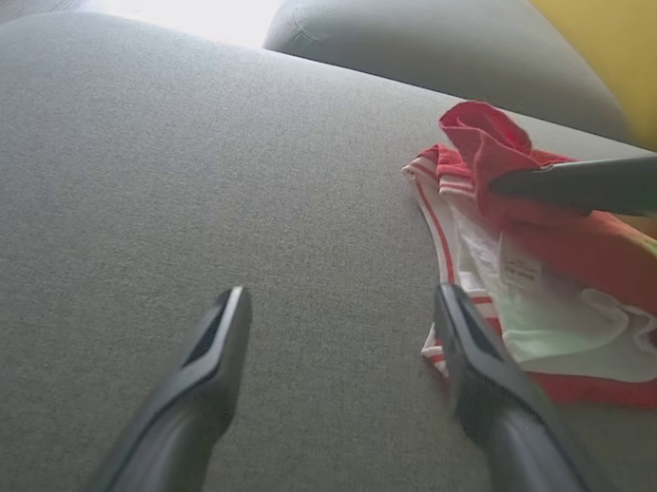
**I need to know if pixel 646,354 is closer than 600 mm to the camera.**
Yes.

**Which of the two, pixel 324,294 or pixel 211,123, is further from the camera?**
Pixel 211,123.

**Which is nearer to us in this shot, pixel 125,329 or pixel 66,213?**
Pixel 125,329.

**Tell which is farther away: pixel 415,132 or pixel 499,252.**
Pixel 415,132.

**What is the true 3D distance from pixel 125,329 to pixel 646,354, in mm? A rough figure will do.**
251 mm.

